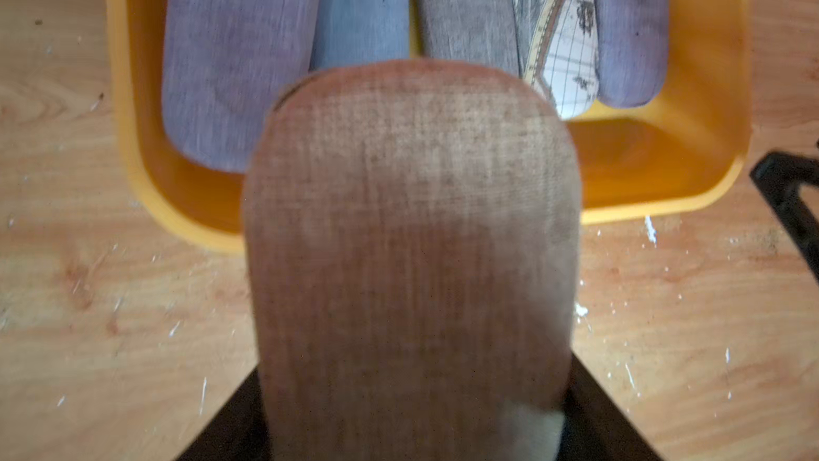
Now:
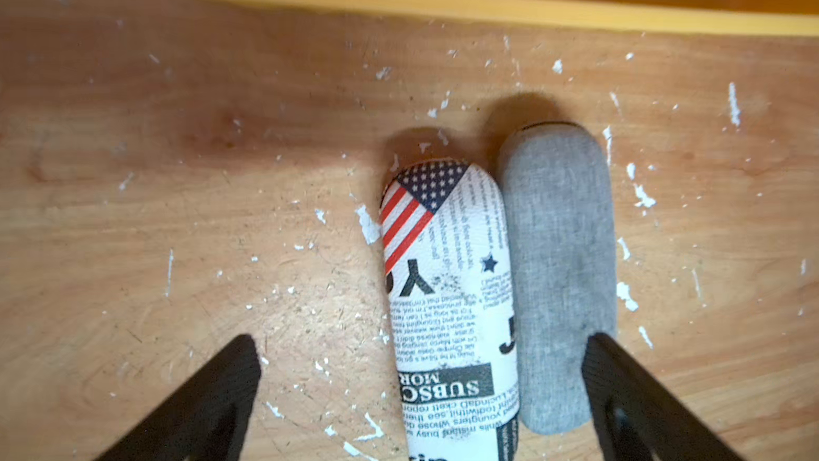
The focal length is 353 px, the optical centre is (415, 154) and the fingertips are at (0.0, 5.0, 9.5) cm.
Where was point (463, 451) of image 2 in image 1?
out of view
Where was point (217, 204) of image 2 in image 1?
[239, 340]
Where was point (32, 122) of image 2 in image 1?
[113, 291]
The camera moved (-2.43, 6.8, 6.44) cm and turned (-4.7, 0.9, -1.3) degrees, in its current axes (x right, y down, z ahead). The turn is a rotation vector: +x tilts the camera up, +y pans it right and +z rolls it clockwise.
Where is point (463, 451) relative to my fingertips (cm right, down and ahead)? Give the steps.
Match in image 1: out of view, so can't triangulate
Depth: about 16.6 cm
Right of the camera: about 2.2 cm
Down from the camera: about 13.1 cm
From the fingertips = (right, down, depth) - fingertips = (2.2, 13.1, 16.6) - (0.0, 5.0, 9.5) = (2.2, 8.1, 7.1) cm
If I closed now, would that point be between the fingertips? no
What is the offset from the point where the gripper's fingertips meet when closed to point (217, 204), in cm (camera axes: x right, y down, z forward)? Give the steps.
Match in image 1: (239, 340)
Lens distortion: small, but non-square pixels can throw off triangulation
Depth: about 16.6 cm
Right of the camera: about -9.4 cm
Down from the camera: about 2.2 cm
From the fingertips = (right, down, depth) - fingertips = (-9.4, 2.2, 16.6) - (0.0, 5.0, 9.5) = (-9.4, -2.8, 7.1) cm
If I closed now, would that point be between the fingertips? no
